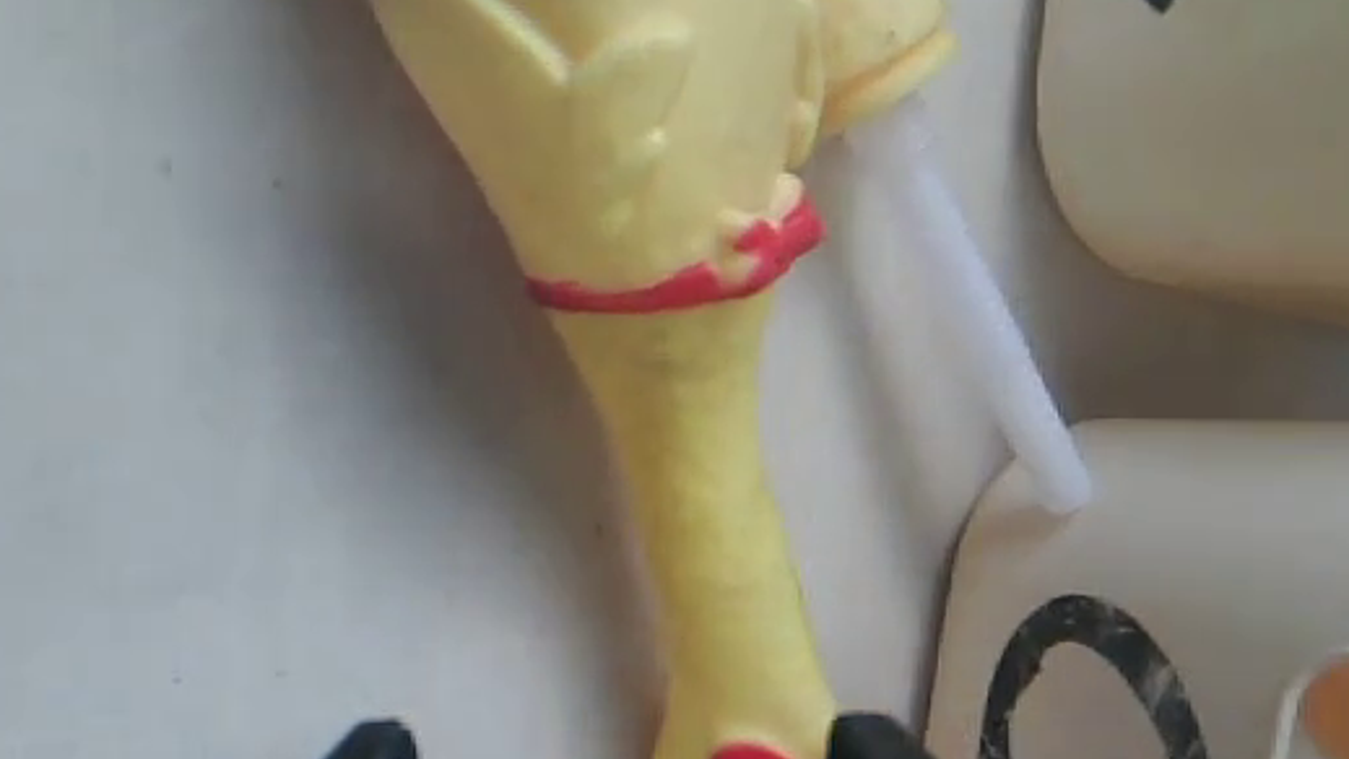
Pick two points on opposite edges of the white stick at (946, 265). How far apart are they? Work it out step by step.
Real size ≈ 9.4 cm
Edge pixels: (881, 121), (1059, 514)
Size in pixels = √((1059 − 881)² + (514 − 121)²) = 431 px
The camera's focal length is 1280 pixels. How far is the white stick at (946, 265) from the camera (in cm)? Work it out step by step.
Depth = focal length × real size / size in pixels = 1280 × 9.4 / 431 = 27.9 cm
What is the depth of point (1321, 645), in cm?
22.6
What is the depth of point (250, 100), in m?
0.218
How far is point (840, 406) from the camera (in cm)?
29.3
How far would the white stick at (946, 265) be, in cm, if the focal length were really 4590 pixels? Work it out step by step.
Depth = focal length × real size / size in pixels = 4590 × 9.4 / 431 = 100.1 cm
